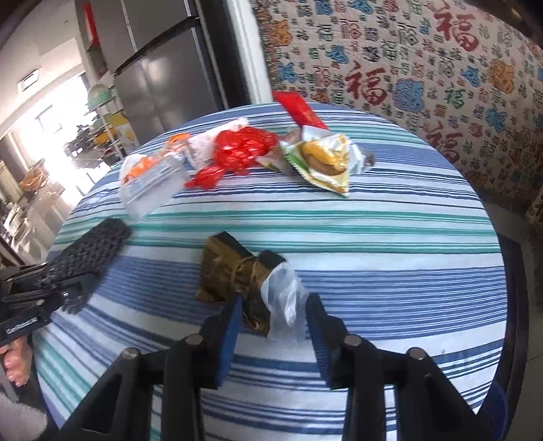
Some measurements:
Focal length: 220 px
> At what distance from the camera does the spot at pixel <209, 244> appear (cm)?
14.7 cm
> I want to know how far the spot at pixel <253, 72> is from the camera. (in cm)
56.9 cm
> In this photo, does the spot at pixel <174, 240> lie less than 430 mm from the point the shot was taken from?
yes
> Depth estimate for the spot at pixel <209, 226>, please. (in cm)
20.7 cm
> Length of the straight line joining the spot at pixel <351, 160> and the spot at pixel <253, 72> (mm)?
562 mm
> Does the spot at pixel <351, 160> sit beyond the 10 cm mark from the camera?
yes
